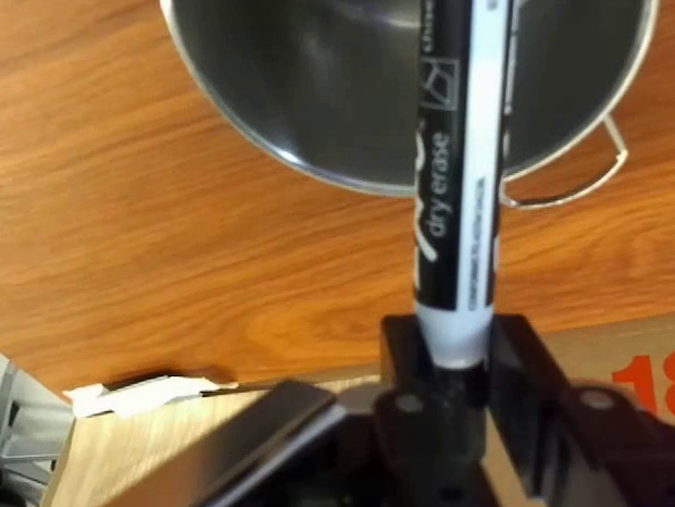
Q1. Quick one: how much further out is point column 162, row 317 than point column 566, row 506?
Options: 25 centimetres | 13 centimetres
A1. 25 centimetres

Q2. Quick one: how much further out is point column 209, row 333 than point column 388, row 486?
Options: 26 centimetres | 14 centimetres
A2. 26 centimetres

Q3. Quick one: how much further out is point column 194, row 375 than point column 611, row 7?
Options: 35 centimetres | 23 centimetres
A3. 23 centimetres

Q4. Along the viewing direction, how far away is point column 585, row 299?
Options: 15 centimetres | 32 centimetres
A4. 32 centimetres

Q5. Measure how far point column 162, row 317 and point column 209, row 333 are from each other.
Options: 2 centimetres | 5 centimetres
A5. 2 centimetres

